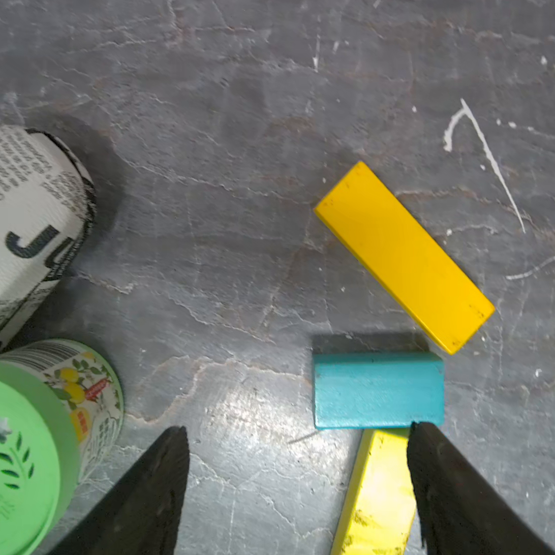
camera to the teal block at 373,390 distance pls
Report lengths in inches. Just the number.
6.2
